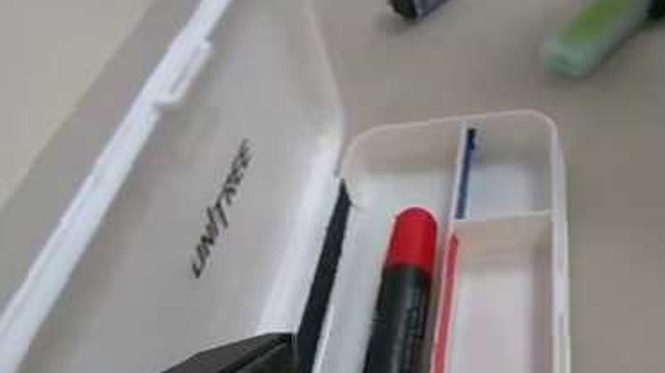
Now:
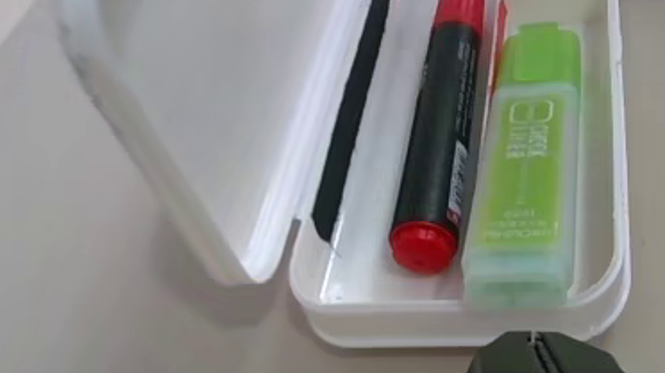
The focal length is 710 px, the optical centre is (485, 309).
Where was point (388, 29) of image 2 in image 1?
[345, 251]
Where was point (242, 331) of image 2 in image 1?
out of view
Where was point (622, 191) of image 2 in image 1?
out of view
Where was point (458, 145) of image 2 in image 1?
out of view
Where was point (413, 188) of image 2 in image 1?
out of view
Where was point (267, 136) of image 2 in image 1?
out of view
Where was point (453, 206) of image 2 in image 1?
out of view
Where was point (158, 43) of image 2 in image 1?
out of view
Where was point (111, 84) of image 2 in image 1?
out of view
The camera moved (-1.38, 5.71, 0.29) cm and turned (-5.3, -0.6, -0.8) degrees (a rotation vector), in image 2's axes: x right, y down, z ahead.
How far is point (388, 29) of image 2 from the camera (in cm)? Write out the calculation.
Same point in image 1: (345, 251)
Lens distortion: small
Without the rotation = (345, 251) rotated by (5.3, 0.6, 0.8) degrees = (352, 182)
Parallax in y = 182 - 29 = 153 px
Pixels from centre = 182 - 309 = -127 px
Depth = (focal length * move down - pixels from centre * move ahead) / parallax = (710 * 5.71 - (-127) * 0.29) / 153 = (4054.1 - (-36.83)) / 153 = 4090.93 / 153 = 26.7 cm
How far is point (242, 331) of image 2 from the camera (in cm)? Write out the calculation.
Same point in image 1: out of view, so can't triangulate
Estimated depth: about 19.4 cm
